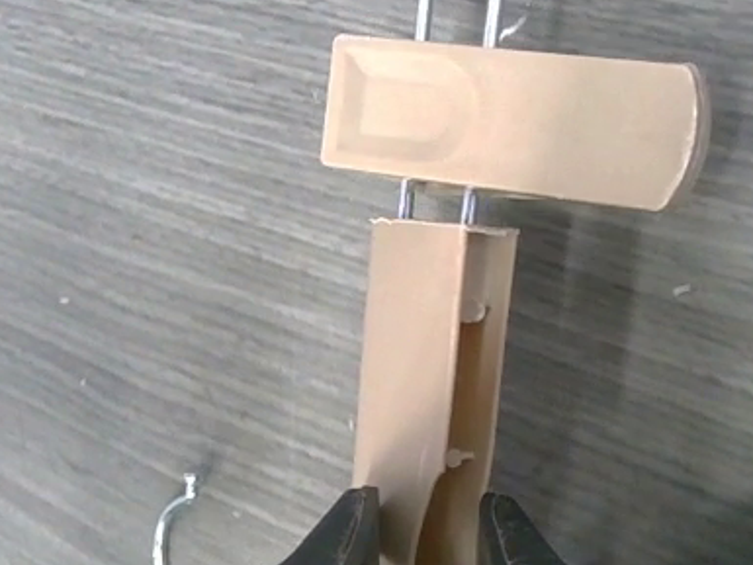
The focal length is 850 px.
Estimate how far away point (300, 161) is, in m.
0.185
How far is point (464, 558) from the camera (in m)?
0.143
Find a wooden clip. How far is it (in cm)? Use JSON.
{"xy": [542, 126], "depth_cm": 11.8}
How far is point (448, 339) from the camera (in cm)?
13.0
